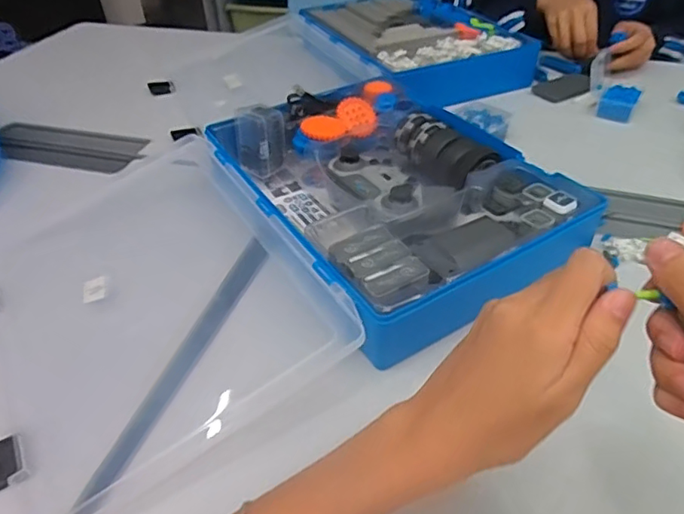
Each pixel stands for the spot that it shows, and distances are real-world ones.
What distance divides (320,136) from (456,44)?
1.143 ft

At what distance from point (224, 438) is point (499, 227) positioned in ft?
1.02

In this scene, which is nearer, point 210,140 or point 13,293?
point 13,293

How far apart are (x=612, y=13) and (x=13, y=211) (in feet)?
3.29

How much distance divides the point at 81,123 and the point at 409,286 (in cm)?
80.6

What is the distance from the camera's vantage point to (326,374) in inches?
16.17

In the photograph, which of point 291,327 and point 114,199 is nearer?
point 291,327

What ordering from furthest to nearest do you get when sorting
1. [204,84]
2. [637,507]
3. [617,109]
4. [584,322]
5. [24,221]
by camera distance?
[204,84] → [617,109] → [24,221] → [637,507] → [584,322]

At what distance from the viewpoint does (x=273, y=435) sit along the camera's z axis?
0.40 m

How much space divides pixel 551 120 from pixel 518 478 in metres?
0.55

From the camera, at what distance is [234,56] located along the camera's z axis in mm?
1069

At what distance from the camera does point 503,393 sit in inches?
9.94

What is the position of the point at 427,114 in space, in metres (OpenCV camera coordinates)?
(0.101, -0.167, 0.635)

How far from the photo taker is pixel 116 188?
59.4cm

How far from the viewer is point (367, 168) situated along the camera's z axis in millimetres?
573

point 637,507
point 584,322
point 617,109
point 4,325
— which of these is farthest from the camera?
point 617,109

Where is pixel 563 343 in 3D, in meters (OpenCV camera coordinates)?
(0.101, 0.039, 0.246)

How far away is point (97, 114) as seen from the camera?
0.99 m

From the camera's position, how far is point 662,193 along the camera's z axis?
623 millimetres

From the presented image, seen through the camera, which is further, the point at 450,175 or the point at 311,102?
the point at 311,102

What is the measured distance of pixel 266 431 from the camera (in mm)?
398

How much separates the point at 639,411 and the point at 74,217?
554mm

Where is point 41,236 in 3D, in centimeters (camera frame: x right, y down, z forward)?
(-31.2, -2.2, 55.9)
